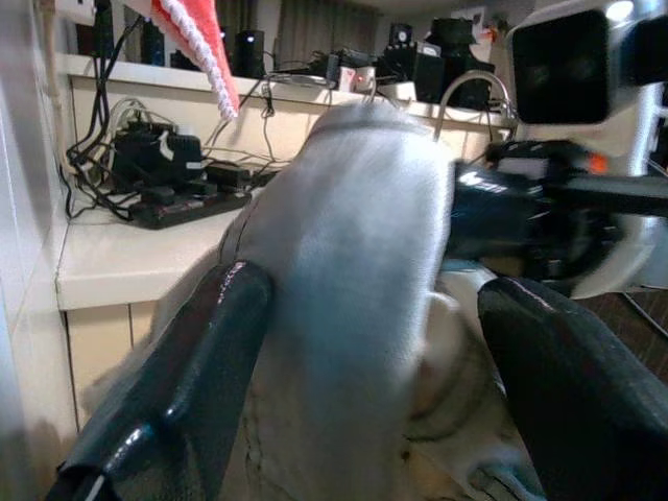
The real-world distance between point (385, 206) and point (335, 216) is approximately 1.2 centimeters.
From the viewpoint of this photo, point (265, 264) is 10.2 centimeters away.
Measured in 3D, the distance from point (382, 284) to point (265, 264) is 2.9 centimeters.
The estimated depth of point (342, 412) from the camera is 9.1 centimeters.
